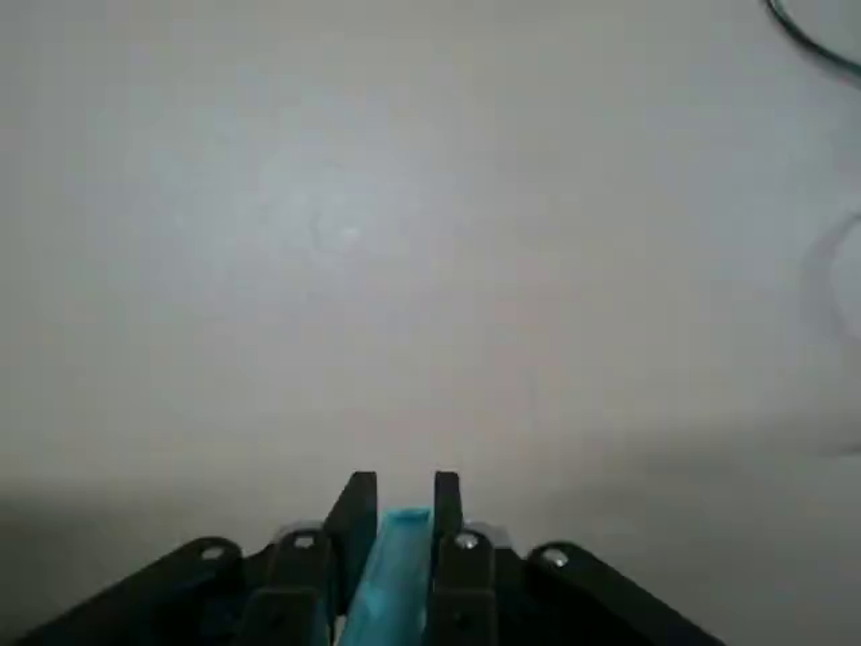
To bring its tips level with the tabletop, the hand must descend 280 millimeters.
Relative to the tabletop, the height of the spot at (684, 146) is 0 millimeters.
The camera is 432 millimeters above the tabletop.
